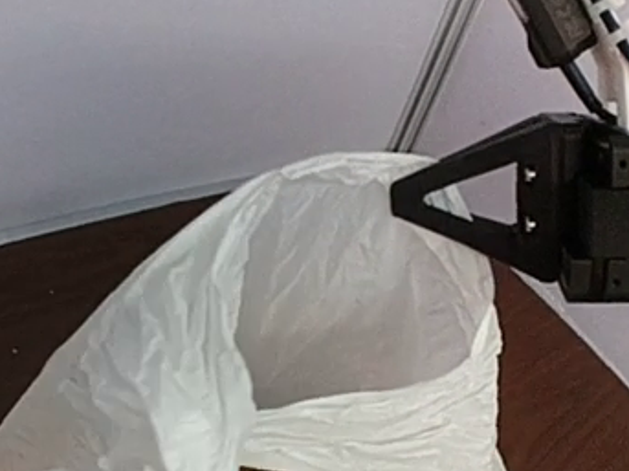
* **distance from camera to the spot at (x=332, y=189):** 10.4 in.
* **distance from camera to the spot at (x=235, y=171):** 30.0 in.
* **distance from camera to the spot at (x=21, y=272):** 21.3 in.
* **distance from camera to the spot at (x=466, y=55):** 33.6 in.
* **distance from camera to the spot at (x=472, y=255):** 10.6 in.
